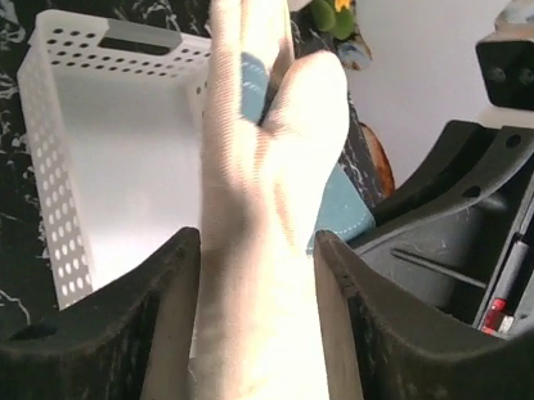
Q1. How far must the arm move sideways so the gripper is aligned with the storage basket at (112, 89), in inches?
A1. Maybe 6.1 in to the left.

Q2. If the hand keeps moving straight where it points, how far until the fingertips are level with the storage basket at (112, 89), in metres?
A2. Close to 0.322 m.

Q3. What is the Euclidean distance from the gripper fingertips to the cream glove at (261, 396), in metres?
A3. Close to 0.050 m.

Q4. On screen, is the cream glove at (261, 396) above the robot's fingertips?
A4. No.

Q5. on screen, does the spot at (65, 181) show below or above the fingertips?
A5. In the photo, the spot at (65, 181) is above the fingertips.

